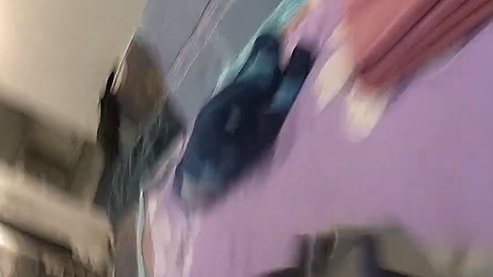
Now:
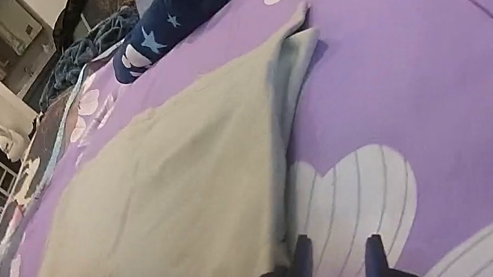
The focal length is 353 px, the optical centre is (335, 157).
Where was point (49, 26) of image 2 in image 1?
[91, 141]
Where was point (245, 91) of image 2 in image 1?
out of view
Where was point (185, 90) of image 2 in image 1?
out of view
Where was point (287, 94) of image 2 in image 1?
out of view
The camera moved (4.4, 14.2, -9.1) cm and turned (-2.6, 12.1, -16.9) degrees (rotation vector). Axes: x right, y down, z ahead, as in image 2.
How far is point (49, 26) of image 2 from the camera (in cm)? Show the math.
Same point in image 1: (91, 141)
Lens distortion: too large to triangulate
Depth ≈ 151.4 cm
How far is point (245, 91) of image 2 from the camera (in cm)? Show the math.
Same point in image 1: out of view, so can't triangulate
Depth ≈ 26.2 cm
